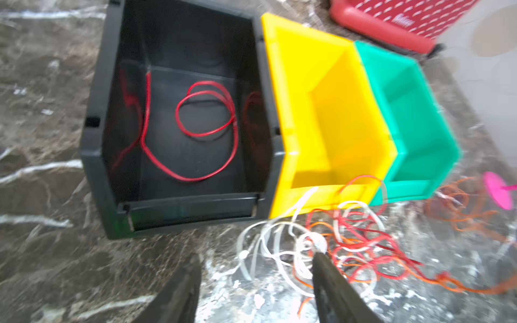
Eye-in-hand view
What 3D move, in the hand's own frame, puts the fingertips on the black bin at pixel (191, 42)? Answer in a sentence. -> Getting the fingertips onto the black bin at pixel (191, 42) requires moving 7 centimetres left, 11 centimetres up and 15 centimetres forward.
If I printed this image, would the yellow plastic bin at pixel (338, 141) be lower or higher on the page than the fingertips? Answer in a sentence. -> The yellow plastic bin at pixel (338, 141) is higher in the image.
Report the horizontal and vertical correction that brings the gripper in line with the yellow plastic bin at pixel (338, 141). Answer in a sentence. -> The planar move that aligns the end effector with the yellow plastic bin at pixel (338, 141) is 10 centimetres right and 0 centimetres up.
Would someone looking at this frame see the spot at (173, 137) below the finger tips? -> No.
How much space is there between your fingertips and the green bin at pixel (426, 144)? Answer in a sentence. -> The Euclidean distance from the gripper fingertips to the green bin at pixel (426, 144) is 28 centimetres.
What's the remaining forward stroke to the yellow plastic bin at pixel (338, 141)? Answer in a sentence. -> The approach-axis offset between the TCP and the yellow plastic bin at pixel (338, 141) is 15 centimetres.
